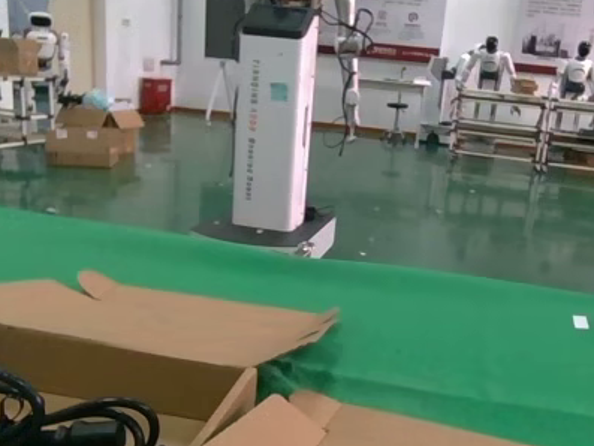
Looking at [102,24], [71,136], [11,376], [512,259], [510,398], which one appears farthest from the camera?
[102,24]

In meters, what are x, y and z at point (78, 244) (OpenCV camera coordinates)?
(-0.303, 0.031, 0.863)

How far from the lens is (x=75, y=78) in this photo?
646.9 cm

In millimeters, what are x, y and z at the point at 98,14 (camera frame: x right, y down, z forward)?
(-2105, -2230, 6574)

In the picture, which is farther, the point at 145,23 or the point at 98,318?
the point at 145,23

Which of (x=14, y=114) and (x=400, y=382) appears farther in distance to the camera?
(x=14, y=114)

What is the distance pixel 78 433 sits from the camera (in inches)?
15.54

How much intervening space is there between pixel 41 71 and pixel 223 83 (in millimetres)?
2278

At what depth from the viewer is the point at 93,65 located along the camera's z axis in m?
6.654

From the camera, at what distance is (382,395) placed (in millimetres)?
505

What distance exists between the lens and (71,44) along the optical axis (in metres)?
6.348

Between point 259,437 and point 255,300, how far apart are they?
0.332m

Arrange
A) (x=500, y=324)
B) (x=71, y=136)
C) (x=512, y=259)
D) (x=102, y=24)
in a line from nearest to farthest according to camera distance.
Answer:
1. (x=500, y=324)
2. (x=512, y=259)
3. (x=71, y=136)
4. (x=102, y=24)

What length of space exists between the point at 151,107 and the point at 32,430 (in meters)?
7.240

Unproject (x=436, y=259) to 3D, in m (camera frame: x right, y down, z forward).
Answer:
(0.779, 0.205, 3.217)

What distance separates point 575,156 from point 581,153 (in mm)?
64

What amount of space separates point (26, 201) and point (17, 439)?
401.8 cm

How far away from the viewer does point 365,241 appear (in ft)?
11.263

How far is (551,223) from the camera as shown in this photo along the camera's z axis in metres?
3.976

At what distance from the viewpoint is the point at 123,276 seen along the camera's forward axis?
76.5cm

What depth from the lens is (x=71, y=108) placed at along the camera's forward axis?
17.297 ft

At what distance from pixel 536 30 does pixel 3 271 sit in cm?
635.2

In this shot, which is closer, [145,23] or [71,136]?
[71,136]
